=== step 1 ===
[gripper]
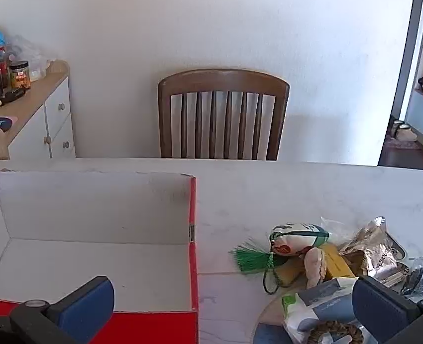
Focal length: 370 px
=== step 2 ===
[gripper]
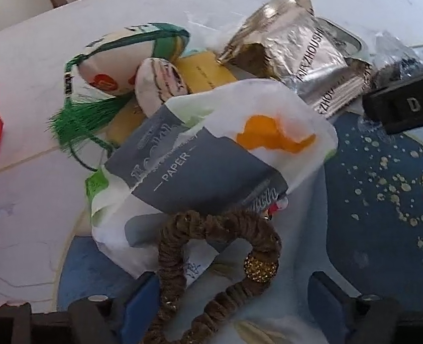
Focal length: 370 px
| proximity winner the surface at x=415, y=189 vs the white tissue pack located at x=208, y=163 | white tissue pack located at x=208, y=163 |
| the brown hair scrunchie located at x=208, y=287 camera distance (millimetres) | 175 |
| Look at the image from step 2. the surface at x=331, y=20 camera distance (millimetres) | 327 |
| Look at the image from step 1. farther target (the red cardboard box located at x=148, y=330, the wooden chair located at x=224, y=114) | wooden chair |
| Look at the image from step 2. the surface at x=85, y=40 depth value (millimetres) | 370 |
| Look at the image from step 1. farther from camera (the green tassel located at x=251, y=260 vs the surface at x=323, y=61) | surface at x=323, y=61 |
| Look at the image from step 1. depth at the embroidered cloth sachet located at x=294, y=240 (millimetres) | 443 |
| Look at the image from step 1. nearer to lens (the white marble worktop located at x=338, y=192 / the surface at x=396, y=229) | surface at x=396, y=229 |
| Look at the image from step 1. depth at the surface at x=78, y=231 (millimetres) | 489 |
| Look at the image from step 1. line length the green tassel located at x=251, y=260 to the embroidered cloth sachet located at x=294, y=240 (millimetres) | 71 |
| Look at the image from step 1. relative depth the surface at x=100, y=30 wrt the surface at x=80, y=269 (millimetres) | 733 |
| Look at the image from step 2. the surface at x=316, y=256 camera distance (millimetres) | 177 |
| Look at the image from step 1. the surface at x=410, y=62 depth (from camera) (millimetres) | 2840 |
